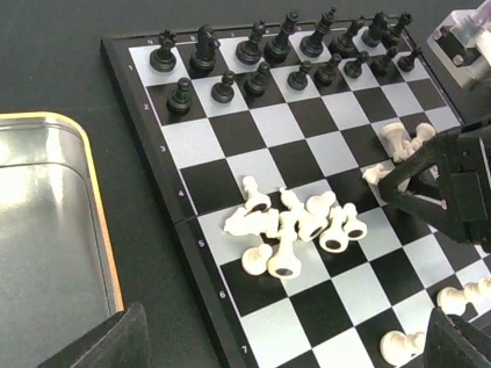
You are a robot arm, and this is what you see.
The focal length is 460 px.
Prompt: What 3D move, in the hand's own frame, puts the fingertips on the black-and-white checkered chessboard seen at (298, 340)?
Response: 0.005 m to the right, 0.121 m down, 0.120 m forward.

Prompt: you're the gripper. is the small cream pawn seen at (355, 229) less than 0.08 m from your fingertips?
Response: No.

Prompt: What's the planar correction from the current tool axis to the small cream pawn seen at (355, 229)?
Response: 0.041 m to the right, 0.082 m down.

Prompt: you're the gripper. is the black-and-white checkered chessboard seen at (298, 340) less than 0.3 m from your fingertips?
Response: Yes.

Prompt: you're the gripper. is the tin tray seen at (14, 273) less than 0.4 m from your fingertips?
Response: Yes.

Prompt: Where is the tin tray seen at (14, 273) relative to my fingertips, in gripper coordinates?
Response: 0.142 m to the left, 0.071 m down, 0.114 m forward.

